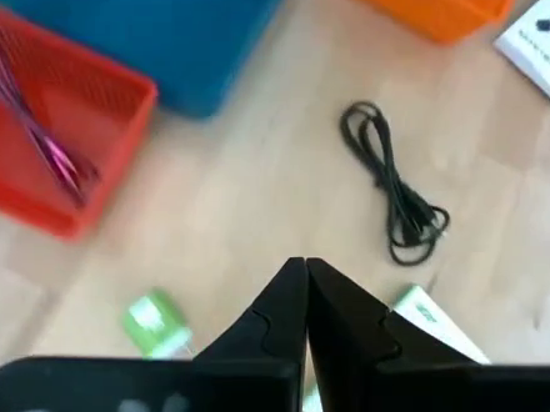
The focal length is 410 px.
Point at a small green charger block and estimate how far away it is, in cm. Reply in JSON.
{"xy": [154, 321], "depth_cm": 24.8}
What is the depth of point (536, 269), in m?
0.320
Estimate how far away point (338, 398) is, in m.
0.073
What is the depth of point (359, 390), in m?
0.061
